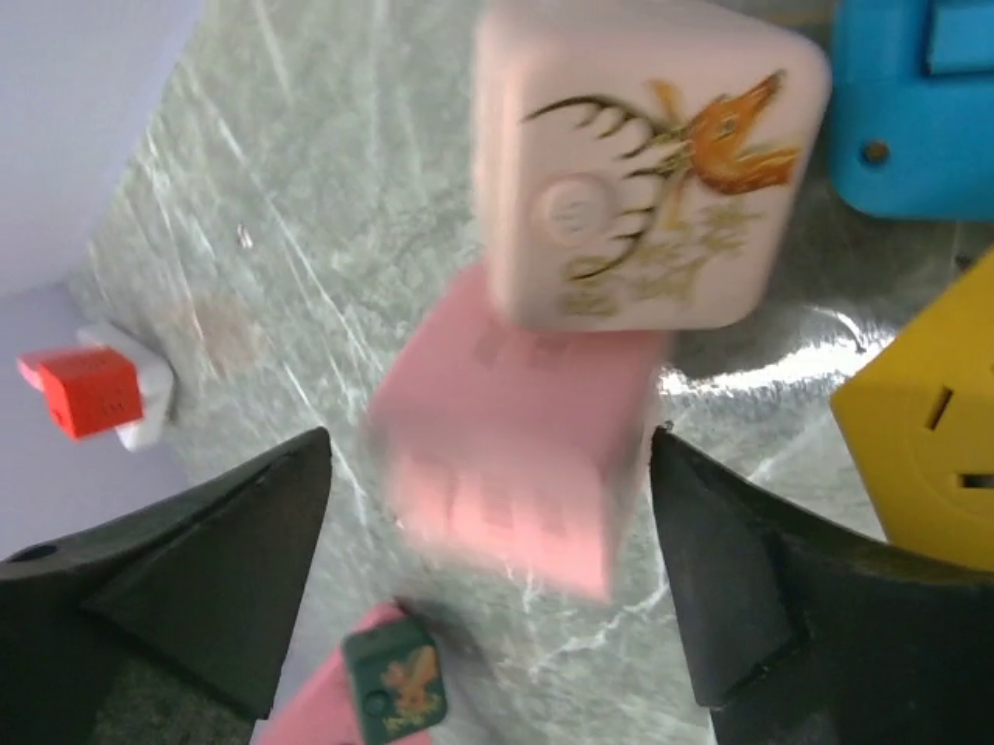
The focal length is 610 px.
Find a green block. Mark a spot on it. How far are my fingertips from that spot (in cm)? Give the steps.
Where the fingertips would meet: pixel (486, 445), depth: about 14.9 cm
Green block: pixel (392, 658), depth: about 37.7 cm
Forward = object depth - fingertip depth = 37.7 - 14.9 = 22.8 cm
Right of the fingertips: about -6.7 cm
Down from the fingertips: about 16.1 cm
Distance = sqrt(forward^2 + right^2 + down^2) = sqrt(22.8^2 + (-6.7)^2 + 16.1^2) = 28.7 cm
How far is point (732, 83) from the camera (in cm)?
9.7
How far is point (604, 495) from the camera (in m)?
0.118
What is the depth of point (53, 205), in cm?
45.3
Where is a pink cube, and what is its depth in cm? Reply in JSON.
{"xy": [513, 430], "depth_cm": 12.2}
